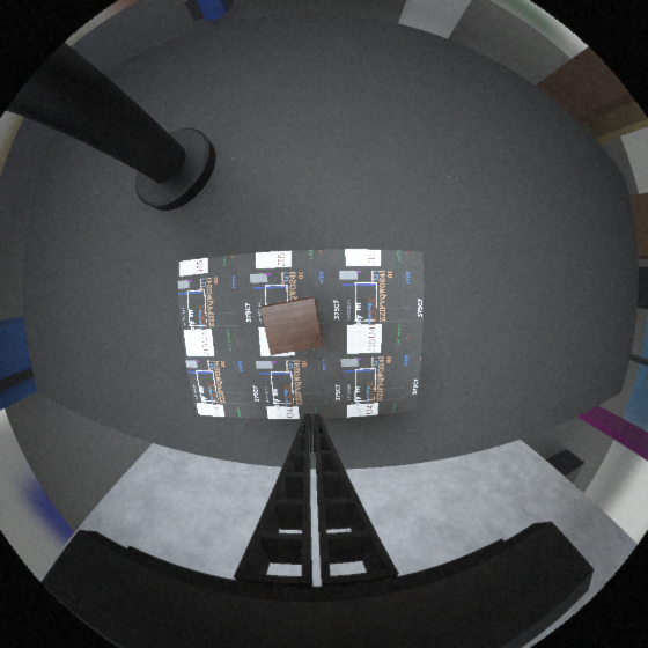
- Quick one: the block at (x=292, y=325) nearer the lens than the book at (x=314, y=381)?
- Yep
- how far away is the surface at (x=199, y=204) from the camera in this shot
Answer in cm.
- Roughly 18.5 centimetres
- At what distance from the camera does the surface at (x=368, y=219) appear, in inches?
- Roughly 7.6 inches
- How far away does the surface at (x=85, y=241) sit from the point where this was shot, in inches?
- Roughly 7.1 inches
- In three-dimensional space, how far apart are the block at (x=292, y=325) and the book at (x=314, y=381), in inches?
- Roughly 2.2 inches
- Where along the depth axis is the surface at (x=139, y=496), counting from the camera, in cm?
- Roughly 38.9 centimetres
